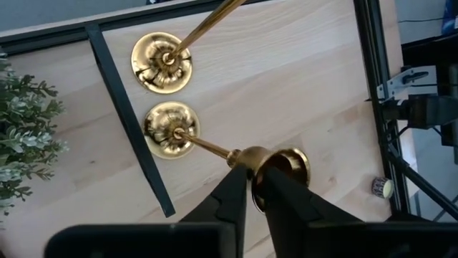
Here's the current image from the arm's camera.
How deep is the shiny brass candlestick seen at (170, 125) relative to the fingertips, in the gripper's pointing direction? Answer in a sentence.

The forward offset of the shiny brass candlestick seen at (170, 125) from the gripper's fingertips along the gripper's axis is 14.5 cm.

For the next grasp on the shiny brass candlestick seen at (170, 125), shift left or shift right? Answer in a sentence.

The lateral correction needed for the shiny brass candlestick seen at (170, 125) is to the left.

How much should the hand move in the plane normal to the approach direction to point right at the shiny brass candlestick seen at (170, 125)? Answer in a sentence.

The in-plane displacement from the gripper axis to the shiny brass candlestick seen at (170, 125) amounts to 7.7 cm left and 2.5 cm down.

